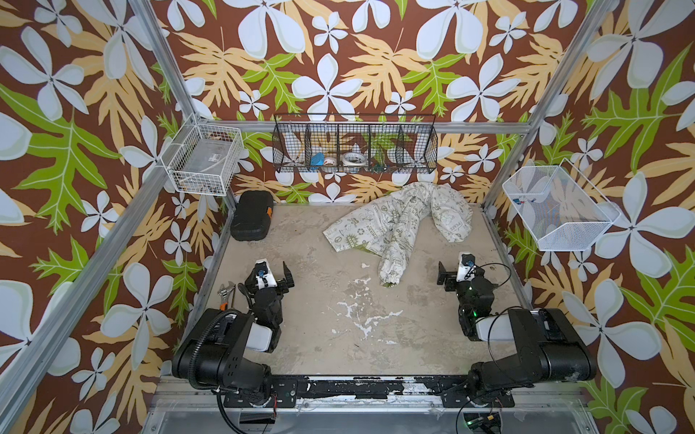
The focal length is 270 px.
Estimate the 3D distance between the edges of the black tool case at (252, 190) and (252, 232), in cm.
23.7
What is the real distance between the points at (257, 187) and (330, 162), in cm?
40.4
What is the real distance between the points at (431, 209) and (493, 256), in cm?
30.6
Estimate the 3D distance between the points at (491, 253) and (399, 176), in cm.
49.1
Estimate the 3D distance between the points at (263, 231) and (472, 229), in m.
0.86
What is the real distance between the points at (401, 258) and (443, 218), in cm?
26.7
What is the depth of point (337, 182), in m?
1.18
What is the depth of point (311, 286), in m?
0.99
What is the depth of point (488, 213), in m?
1.28
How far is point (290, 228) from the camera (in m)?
1.15
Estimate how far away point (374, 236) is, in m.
1.07
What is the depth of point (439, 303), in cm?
93.2
